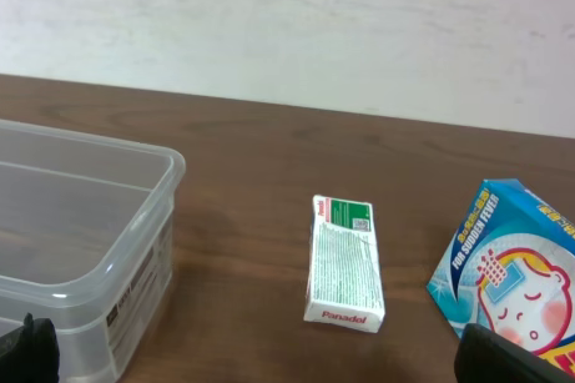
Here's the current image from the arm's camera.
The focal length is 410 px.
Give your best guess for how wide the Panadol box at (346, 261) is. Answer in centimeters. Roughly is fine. That'd be about 5 cm.
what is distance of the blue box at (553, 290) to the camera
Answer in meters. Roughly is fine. The depth is 0.21 m.
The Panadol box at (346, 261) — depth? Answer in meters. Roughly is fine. That's 0.29 m.
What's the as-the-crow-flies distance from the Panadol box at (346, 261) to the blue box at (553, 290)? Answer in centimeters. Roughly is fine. 12 cm or so.
